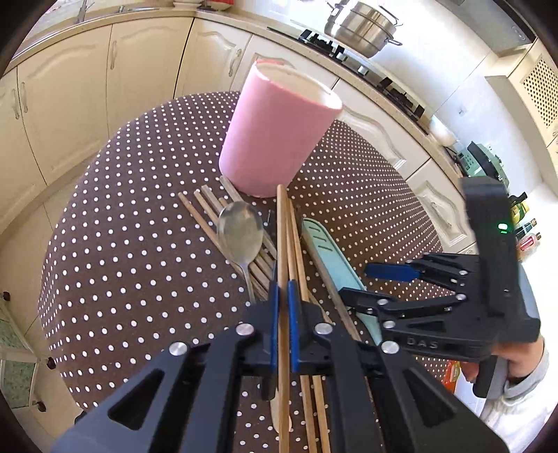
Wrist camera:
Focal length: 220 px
### What is the distance between the camera and the pink cup in millimeters? Return JSON.
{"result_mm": 152}

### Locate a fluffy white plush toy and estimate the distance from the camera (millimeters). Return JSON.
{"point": null, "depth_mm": null}

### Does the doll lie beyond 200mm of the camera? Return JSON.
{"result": null}

### By what amount is the spot at x=157, y=68 deeper than the spot at x=284, y=76 in millimeters? Return JSON.
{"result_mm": 538}

